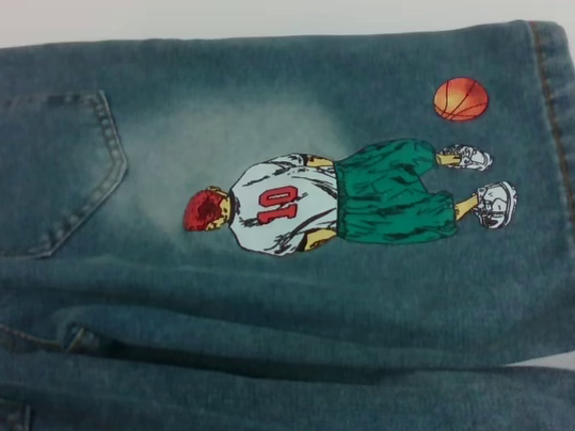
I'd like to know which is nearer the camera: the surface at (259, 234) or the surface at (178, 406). the surface at (178, 406)
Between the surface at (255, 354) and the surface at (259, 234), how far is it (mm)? 72 mm
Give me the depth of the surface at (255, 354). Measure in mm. 281 mm
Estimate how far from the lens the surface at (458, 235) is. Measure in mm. 307 mm
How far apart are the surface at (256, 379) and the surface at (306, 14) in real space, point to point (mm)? 240 mm
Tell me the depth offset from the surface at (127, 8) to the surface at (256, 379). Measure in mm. -177 mm
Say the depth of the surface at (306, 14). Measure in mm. 410 mm
